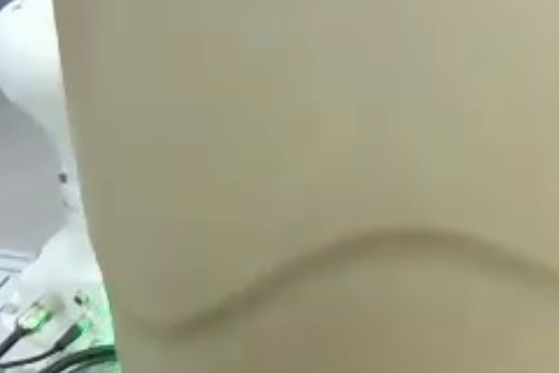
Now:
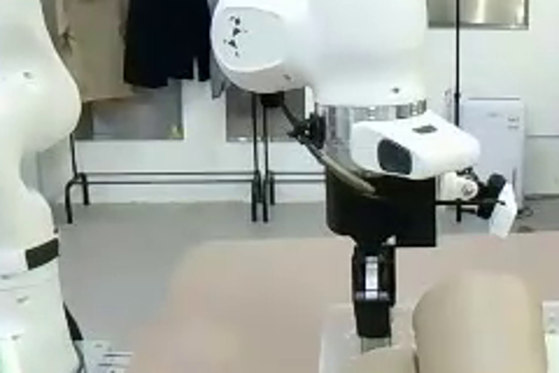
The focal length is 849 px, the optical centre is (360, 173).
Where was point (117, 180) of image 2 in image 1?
hidden
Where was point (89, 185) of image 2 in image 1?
hidden
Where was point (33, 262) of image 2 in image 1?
hidden
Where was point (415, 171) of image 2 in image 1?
out of view
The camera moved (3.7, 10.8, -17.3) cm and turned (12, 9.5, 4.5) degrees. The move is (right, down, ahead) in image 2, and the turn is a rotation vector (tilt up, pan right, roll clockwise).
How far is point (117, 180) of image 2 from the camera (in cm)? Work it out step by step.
Same point in image 1: hidden, so can't triangulate
Depth by eye ≈ 412.7 cm
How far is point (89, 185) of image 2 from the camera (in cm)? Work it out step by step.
Same point in image 1: hidden, so can't triangulate
Depth by eye ≈ 412.0 cm
